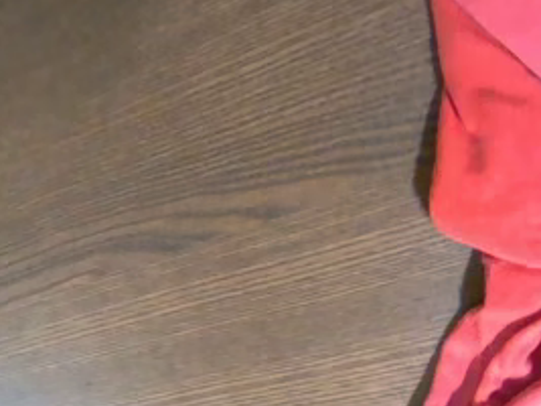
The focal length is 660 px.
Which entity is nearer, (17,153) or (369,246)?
(369,246)

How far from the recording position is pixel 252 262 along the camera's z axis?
30.9 centimetres

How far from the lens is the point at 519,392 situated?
28.7 centimetres

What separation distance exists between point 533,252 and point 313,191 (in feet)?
0.287

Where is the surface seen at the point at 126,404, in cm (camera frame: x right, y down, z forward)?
(-7.5, 10.6, 33.5)

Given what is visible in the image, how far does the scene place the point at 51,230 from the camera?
0.328 meters

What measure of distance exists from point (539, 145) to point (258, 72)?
0.113 m

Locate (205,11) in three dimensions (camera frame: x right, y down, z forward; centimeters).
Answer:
(-3.0, -8.5, 29.6)

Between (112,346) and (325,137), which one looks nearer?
(325,137)

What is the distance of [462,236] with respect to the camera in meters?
0.283

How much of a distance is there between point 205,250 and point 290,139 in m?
0.066

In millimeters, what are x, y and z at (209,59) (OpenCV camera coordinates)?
(-28, -64, 298)

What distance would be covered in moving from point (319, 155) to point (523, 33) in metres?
0.087

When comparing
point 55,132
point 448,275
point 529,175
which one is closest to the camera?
point 529,175

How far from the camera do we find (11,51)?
12.48 inches

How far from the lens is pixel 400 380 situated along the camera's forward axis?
0.305 meters

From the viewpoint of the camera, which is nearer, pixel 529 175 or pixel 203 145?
pixel 529 175

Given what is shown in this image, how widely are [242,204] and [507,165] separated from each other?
108mm

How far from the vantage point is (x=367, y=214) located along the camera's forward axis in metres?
0.296

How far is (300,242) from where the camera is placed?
0.303 metres

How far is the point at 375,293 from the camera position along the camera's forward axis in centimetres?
30.1

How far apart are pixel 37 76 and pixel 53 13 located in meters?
0.032

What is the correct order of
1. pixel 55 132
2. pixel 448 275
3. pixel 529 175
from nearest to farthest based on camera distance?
pixel 529 175, pixel 448 275, pixel 55 132
